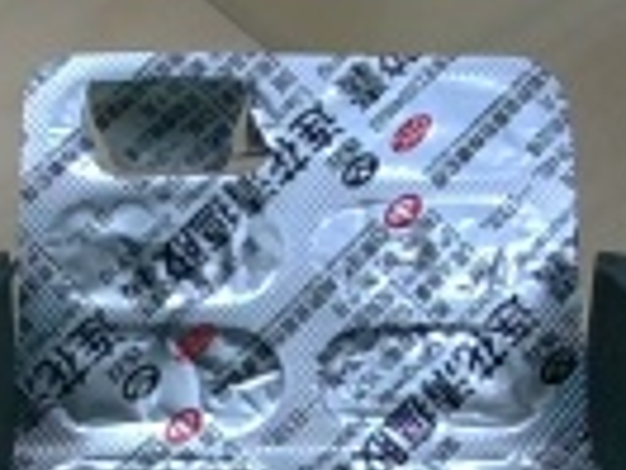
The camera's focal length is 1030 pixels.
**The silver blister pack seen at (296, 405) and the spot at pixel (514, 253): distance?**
2.9 centimeters

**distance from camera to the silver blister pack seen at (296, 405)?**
10.3 centimeters

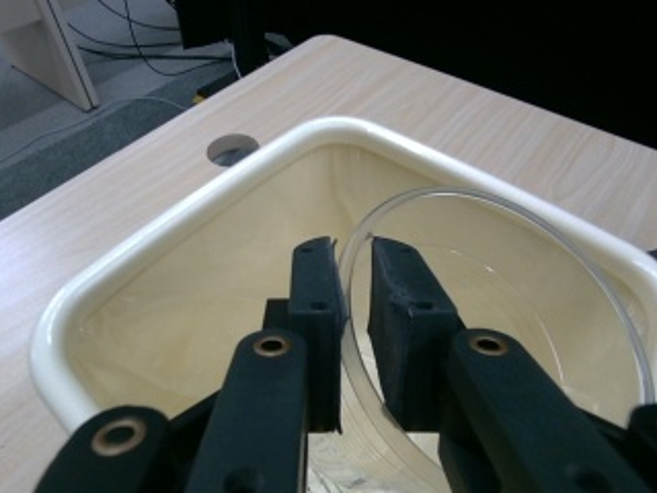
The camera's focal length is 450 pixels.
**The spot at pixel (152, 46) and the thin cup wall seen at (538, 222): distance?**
200.0 centimeters

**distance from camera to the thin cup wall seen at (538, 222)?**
16.7 centimeters

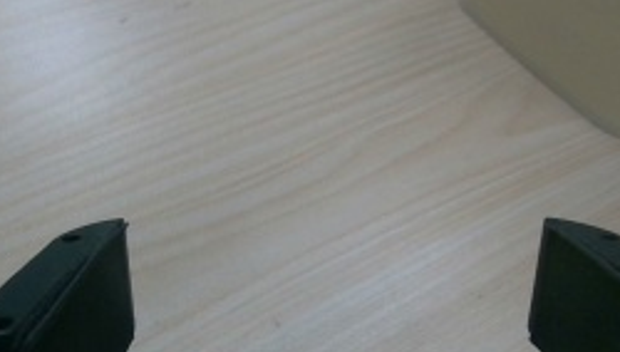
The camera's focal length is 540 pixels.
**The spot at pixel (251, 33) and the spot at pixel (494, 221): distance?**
15.3 centimeters

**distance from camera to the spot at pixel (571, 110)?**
27.0 centimeters

